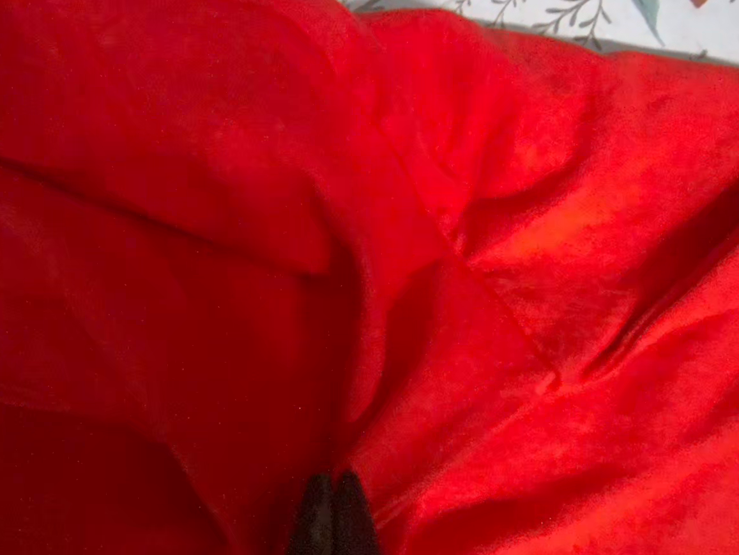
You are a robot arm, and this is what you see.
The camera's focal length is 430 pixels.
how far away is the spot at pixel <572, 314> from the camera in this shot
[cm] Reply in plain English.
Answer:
13.0 cm from the camera.
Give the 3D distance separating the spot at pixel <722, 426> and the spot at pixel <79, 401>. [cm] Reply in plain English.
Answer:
They're about 17.8 cm apart.
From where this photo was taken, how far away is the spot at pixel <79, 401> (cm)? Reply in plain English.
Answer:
About 10.1 cm from the camera.
